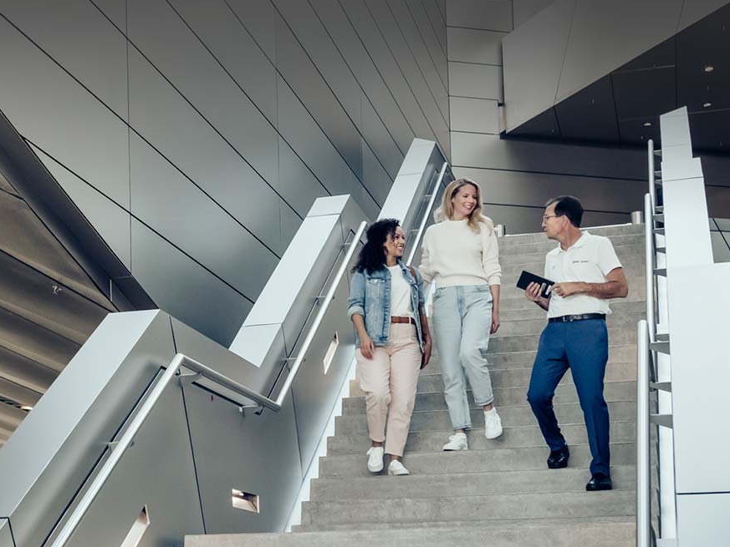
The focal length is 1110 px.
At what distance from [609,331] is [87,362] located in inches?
191

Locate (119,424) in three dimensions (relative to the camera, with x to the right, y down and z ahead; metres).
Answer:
(-1.04, 0.64, 4.63)

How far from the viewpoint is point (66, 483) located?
13.5 feet

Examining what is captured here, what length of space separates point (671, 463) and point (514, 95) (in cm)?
1499

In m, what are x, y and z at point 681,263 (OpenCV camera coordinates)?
(1.95, -0.06, 7.02)

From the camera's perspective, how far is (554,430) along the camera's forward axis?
6.24 metres

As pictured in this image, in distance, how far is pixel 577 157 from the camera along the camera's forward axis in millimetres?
20255

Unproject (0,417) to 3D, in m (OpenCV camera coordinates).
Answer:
(-5.31, 2.11, 15.85)

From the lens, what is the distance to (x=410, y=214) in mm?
11310

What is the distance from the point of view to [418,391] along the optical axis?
26.4 feet

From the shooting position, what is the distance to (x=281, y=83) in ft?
33.6

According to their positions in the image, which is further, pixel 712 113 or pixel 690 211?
pixel 712 113

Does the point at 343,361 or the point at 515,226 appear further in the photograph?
the point at 515,226

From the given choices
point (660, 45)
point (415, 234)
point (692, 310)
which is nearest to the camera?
point (692, 310)

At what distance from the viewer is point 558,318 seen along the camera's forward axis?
6.19 m

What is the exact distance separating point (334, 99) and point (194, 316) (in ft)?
16.2

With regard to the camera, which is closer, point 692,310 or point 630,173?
point 692,310

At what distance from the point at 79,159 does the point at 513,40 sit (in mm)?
14341

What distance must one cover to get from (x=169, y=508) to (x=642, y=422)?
2.29 m

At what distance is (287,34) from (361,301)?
4424 mm

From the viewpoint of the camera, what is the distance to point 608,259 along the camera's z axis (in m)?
6.31

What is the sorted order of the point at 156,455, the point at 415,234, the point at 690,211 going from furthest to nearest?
the point at 415,234 → the point at 690,211 → the point at 156,455

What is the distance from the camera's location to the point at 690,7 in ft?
50.5
